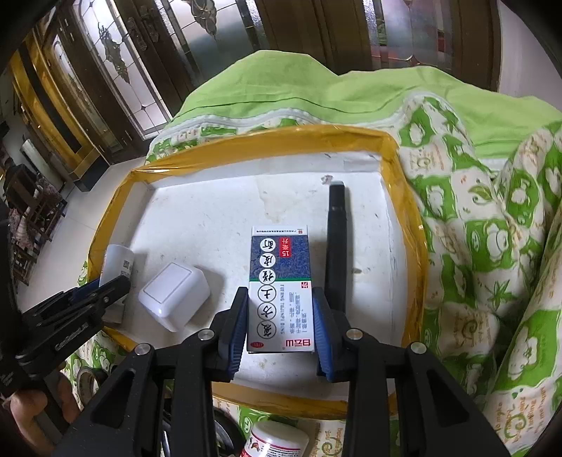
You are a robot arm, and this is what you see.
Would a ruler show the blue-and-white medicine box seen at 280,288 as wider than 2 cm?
Yes.

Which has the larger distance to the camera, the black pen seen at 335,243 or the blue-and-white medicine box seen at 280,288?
black pen

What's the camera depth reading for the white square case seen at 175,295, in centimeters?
13.1

